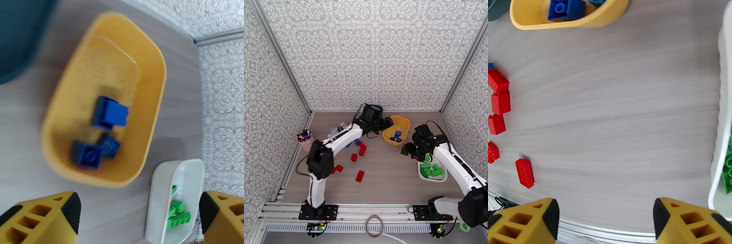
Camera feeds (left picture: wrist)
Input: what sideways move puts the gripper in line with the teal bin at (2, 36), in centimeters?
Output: left: 18.8 cm
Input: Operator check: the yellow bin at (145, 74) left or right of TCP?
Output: right
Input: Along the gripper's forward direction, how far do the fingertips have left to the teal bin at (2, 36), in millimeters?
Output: roughly 141 mm
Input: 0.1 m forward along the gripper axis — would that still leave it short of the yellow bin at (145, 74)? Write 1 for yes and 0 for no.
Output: 1
